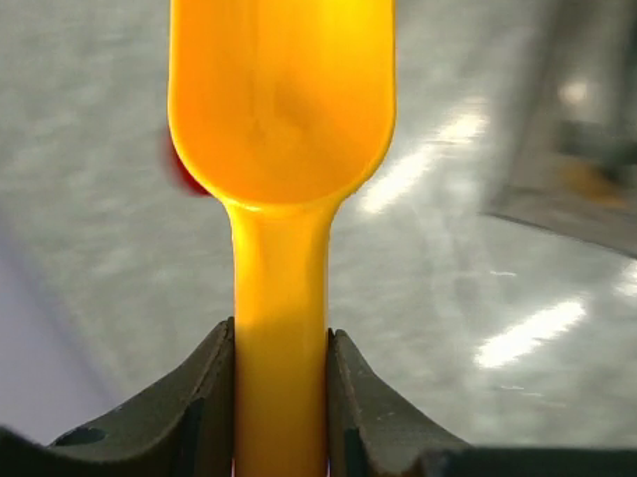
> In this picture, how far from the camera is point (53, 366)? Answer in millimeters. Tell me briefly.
Relative to the camera, point (53, 366) sits at a depth of 559 millimeters.
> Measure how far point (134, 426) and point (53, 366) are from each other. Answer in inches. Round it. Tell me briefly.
In the real scene, point (134, 426) and point (53, 366) are separated by 22 inches, point to point.
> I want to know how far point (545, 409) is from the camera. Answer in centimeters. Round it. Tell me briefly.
In this image, the depth of point (545, 409) is roughly 34 centimeters.
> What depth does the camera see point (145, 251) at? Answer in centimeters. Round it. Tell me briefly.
Looking through the camera, point (145, 251) is about 47 centimeters away.
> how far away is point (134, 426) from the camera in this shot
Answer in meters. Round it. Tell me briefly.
Point (134, 426) appears at a camera distance of 0.08 meters.
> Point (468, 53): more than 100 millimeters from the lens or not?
Yep
